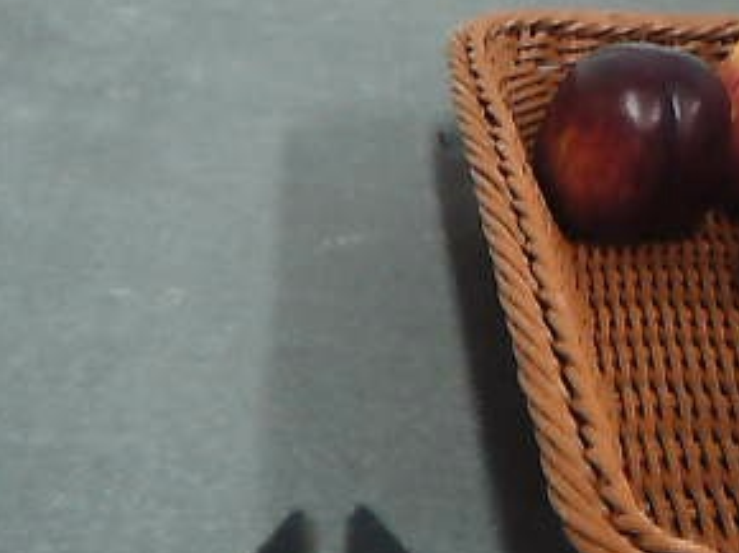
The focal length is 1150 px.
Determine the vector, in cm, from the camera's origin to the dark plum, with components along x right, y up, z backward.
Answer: [9.5, 4.0, -36.5]
